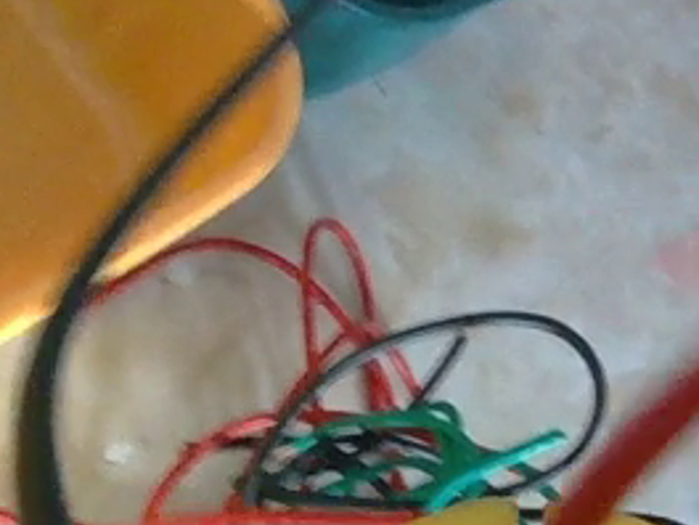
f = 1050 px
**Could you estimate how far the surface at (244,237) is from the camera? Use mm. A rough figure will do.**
approximately 311 mm

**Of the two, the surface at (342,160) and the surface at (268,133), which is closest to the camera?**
the surface at (268,133)

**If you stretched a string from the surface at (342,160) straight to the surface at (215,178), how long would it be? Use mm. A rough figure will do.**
approximately 117 mm

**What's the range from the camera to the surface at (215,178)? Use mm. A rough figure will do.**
approximately 231 mm

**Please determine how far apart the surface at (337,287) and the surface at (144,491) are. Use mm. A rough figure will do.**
approximately 86 mm

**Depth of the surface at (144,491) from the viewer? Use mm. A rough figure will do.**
approximately 262 mm

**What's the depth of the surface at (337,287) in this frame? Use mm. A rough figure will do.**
approximately 320 mm

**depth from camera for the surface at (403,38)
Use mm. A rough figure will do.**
approximately 304 mm

